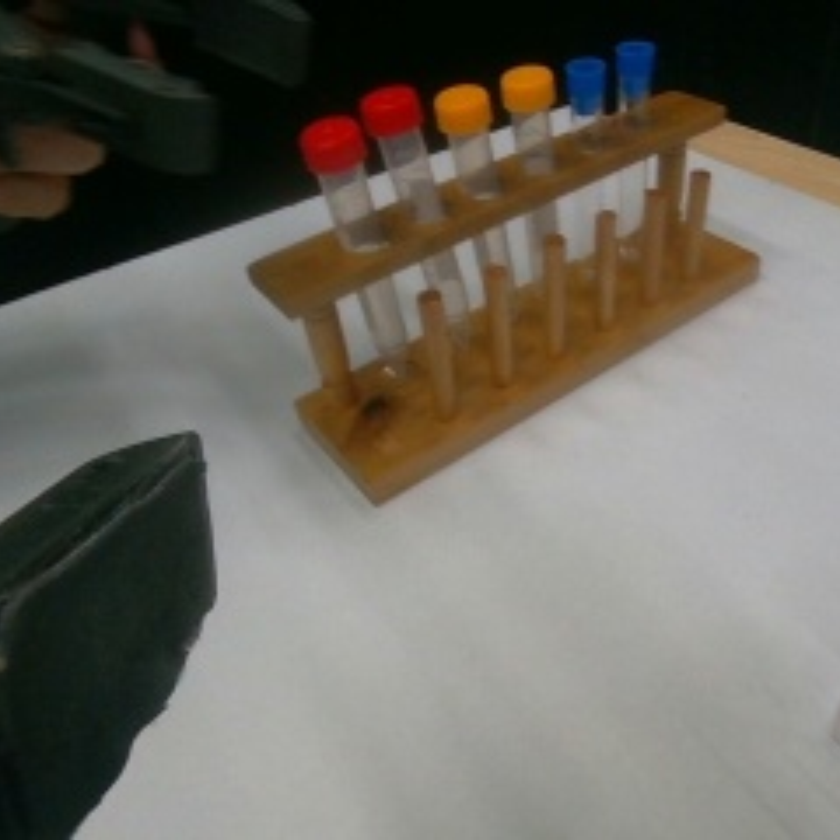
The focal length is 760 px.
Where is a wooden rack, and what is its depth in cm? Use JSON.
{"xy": [393, 425], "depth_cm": 31.8}
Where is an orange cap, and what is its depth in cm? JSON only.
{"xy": [463, 113], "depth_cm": 28.7}
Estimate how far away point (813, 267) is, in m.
0.408
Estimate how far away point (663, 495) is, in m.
0.299
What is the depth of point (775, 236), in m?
0.436
